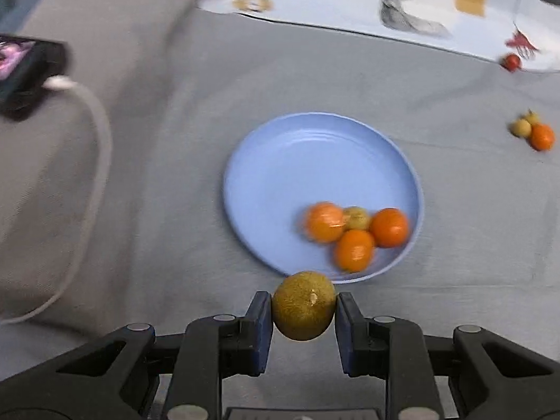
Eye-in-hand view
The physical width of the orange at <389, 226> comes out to 4 centimetres.
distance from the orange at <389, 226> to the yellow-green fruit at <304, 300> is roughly 24 centimetres
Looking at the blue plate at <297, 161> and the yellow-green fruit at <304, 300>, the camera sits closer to the yellow-green fruit.
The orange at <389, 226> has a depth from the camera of 36 centimetres.
